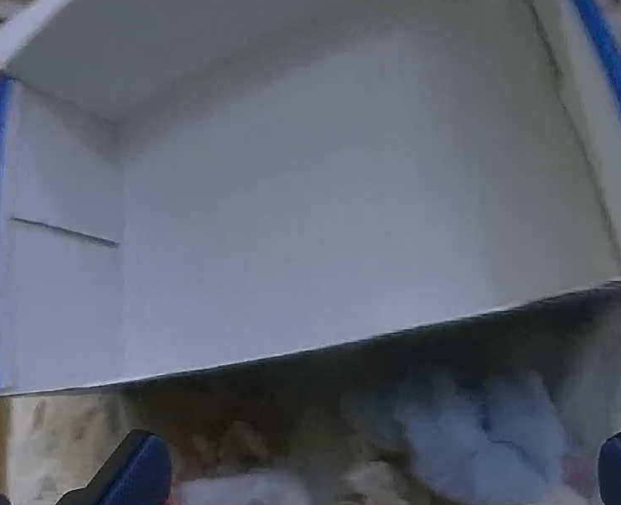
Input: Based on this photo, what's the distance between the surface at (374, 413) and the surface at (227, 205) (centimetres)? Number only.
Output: 17.8
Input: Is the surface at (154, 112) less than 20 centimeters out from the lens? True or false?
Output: False.
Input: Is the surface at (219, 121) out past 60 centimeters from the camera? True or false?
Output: False.
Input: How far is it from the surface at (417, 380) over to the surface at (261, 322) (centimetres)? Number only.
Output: 13.3
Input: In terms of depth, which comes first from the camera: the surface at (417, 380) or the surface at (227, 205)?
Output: surface at (417, 380)
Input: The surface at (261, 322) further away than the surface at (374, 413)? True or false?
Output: True.
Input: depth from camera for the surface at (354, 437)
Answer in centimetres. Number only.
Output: 23.1
